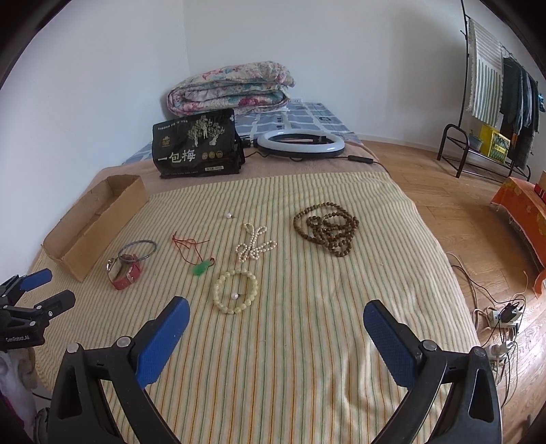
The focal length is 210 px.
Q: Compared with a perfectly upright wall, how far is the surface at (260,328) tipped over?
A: 90°
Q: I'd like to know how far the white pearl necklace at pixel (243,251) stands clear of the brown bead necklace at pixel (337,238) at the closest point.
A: 4 cm
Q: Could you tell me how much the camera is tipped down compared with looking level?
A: 40°
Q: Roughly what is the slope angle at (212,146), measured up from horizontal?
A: 63°
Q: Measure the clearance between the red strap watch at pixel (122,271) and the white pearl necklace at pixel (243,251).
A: 15 cm
